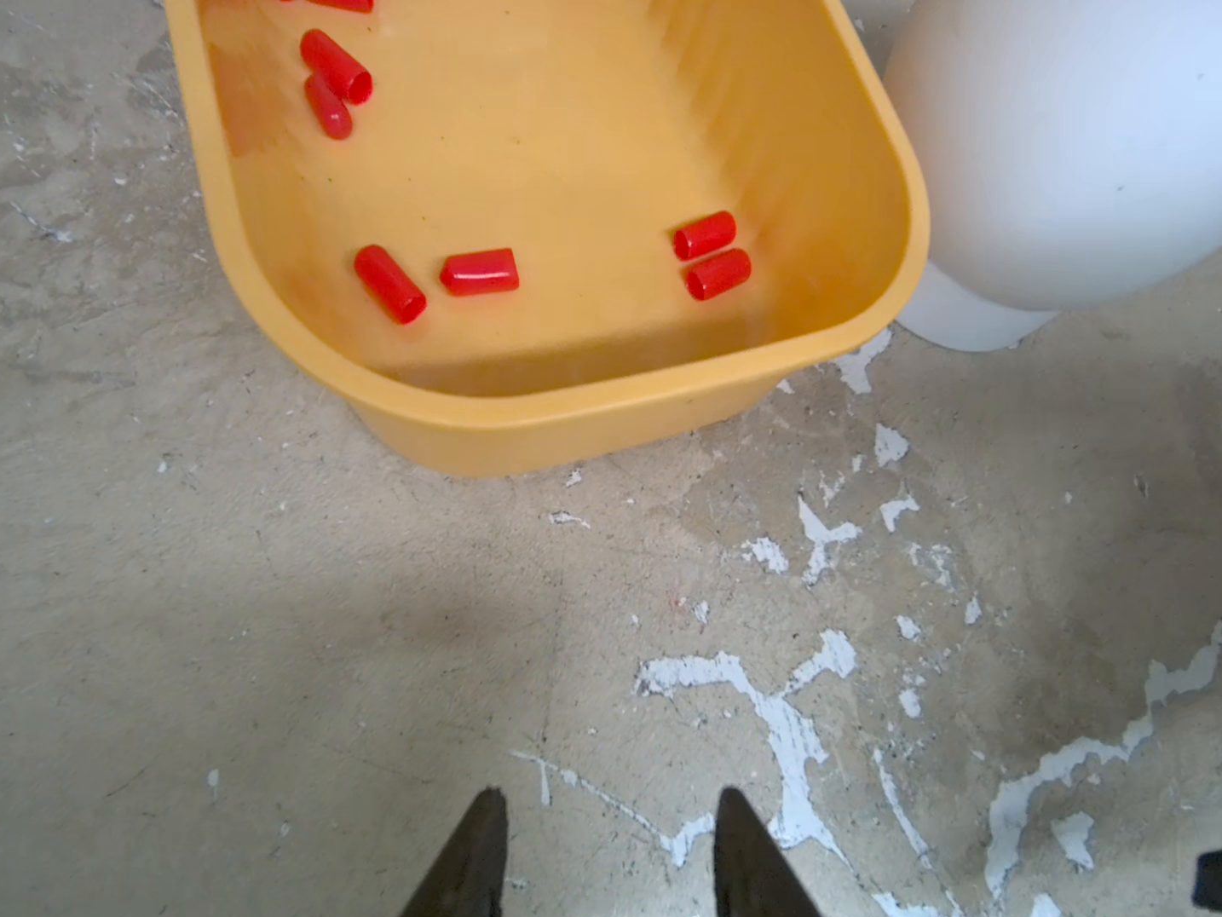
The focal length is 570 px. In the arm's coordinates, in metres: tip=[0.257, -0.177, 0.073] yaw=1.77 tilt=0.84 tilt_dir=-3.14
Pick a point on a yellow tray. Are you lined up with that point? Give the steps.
Yellow tray: pixel (556, 125)
Spot straight below the gripper: (568, 787)
Offset right in the image ≈ -0.011 m
Offset up in the image ≈ 0.205 m
Image right, in the arm's axes = (cos(yaw), sin(yaw)) = (cos(1.77), sin(1.77)) = (-0.198, 0.980)
Image up, in the arm's axes = (-sin(yaw), cos(yaw)) = (-0.980, -0.198)
Move = offset right × image right + offset up × image up = -0.011 × (-0.198, 0.980) + 0.205 × (-0.980, -0.198) = (-0.199, -0.051) m
New position = tip + move = (0.257, -0.177) + (-0.199, -0.051) = (0.058, -0.228) m
Length of the move = √((-0.199)² + (-0.051)²) = 0.205 m
Lined up (within 0.02 m)? 0.205 ≥ 0.02, so no
